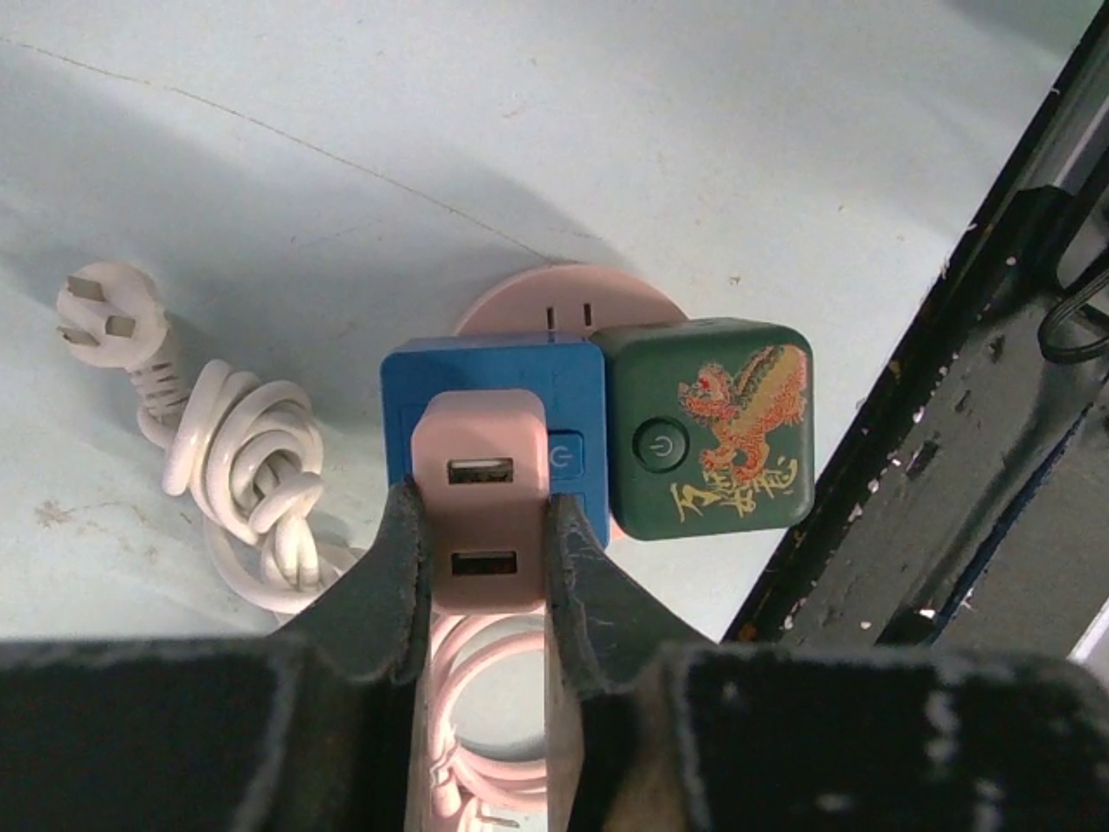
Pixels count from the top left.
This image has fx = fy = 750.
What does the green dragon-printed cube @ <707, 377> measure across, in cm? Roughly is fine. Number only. 5
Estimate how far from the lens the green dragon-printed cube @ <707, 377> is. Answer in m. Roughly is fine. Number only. 0.20
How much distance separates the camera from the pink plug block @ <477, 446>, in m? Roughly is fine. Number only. 0.14
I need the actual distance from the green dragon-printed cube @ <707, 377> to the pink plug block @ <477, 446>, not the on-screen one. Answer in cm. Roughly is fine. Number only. 8
